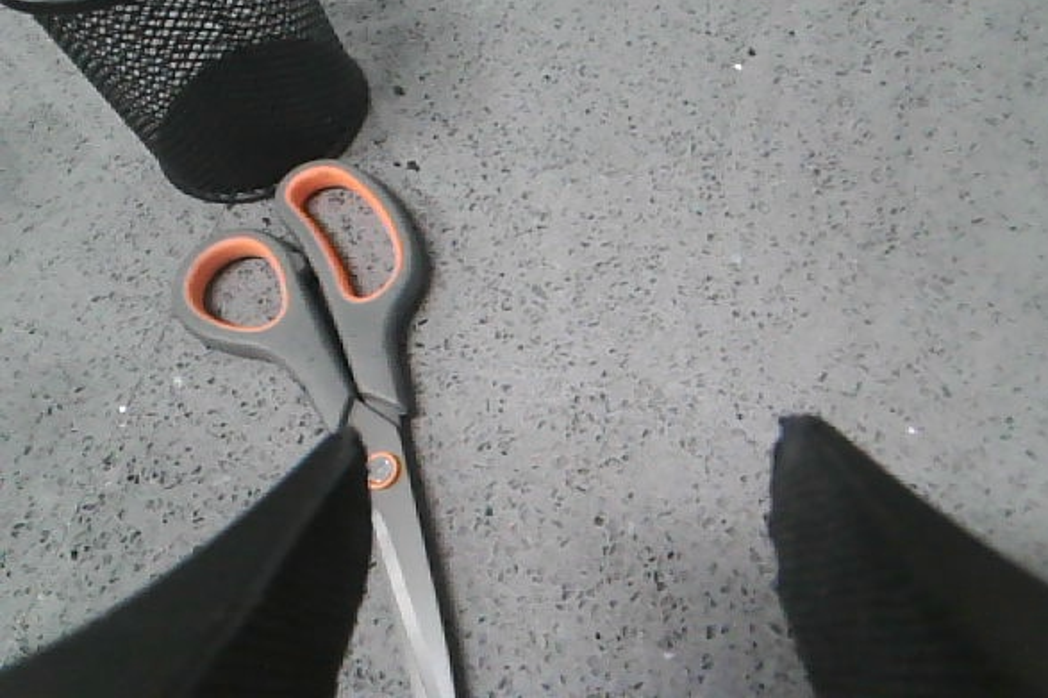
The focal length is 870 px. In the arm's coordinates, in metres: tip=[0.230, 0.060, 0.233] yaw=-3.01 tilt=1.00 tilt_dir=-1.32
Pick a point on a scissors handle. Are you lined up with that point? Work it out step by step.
Scissors handle: pixel (370, 318)
Where the gripper would land if lowered vertically: (681, 670)
Offset right in the picture ~ -0.084 m
Offset up in the picture ~ 0.103 m
Picture right, in the arm's axes = (cos(yaw), sin(yaw)) = (cos(-3.01), sin(-3.01)) = (-0.991, -0.131)
Picture up, in the arm's axes = (-sin(yaw), cos(yaw)) = (0.131, -0.991)
Move = offset right * picture right + offset up * picture up = -0.084 * (-0.991, -0.131) + 0.103 * (0.131, -0.991) = (0.097, -0.091) m
New position = tip + move = (0.230, 0.060) + (0.097, -0.091) = (0.327, -0.031) m
Distance to move = sqrt(0.097**2 + (-0.091)**2) = 0.133 m
Lined up (within 0.02 m)? 0.133 >= 0.02, so no
